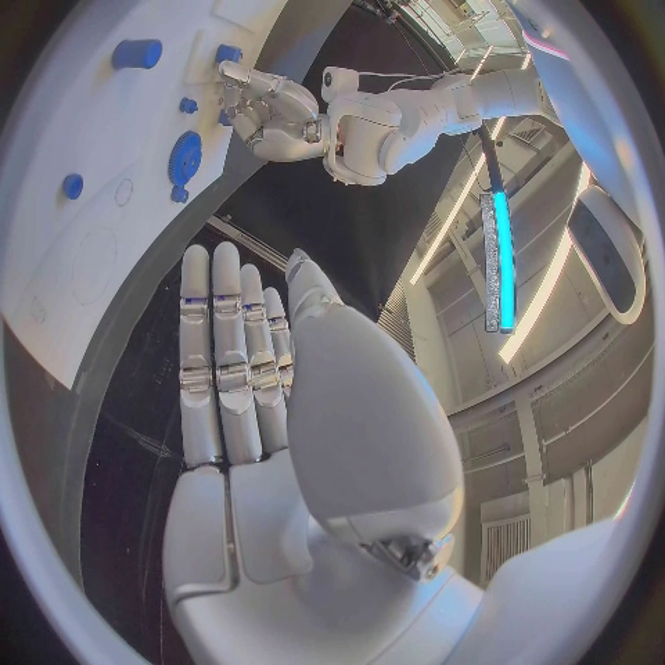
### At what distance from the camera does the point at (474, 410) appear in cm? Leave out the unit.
145.4

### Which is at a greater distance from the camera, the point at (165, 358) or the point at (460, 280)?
point at (460, 280)

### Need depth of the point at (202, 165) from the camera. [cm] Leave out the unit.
22.7

